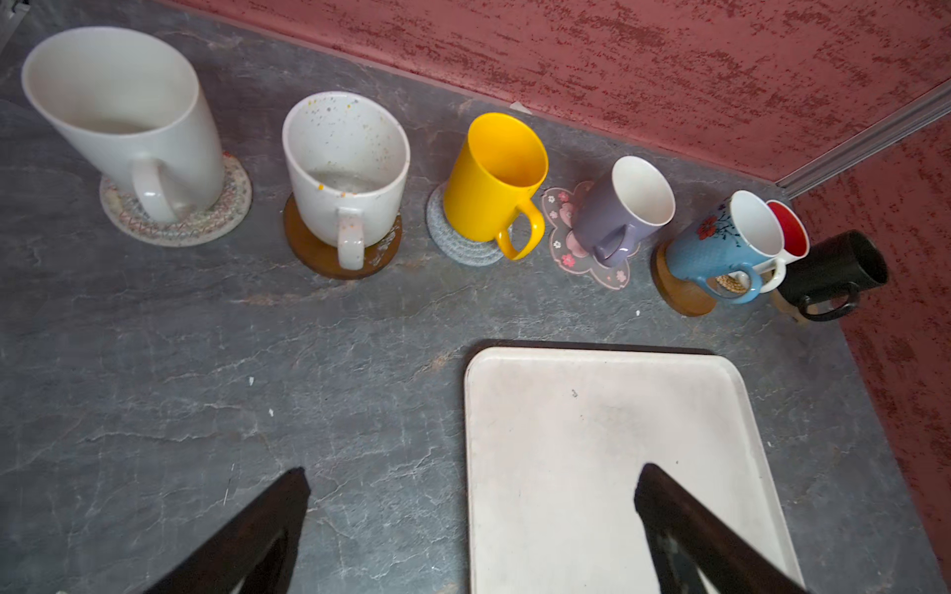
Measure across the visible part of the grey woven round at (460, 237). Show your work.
Real size ≈ 9.5 cm
Edges: (428, 200), (485, 266)
Apparent size = √((485 - 428)² + (266 - 200)²) = 87 px
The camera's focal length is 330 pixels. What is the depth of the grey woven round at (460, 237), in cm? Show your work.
Depth = focal length · real size / apparent size = 330 · 9.5 / 87 = 36.0 cm
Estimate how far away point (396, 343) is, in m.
0.32
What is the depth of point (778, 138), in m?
0.60
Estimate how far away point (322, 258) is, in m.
0.31
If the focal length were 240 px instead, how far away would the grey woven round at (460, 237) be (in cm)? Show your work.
Depth = focal length · real size / apparent size = 240 · 9.5 / 87 = 26.2 cm
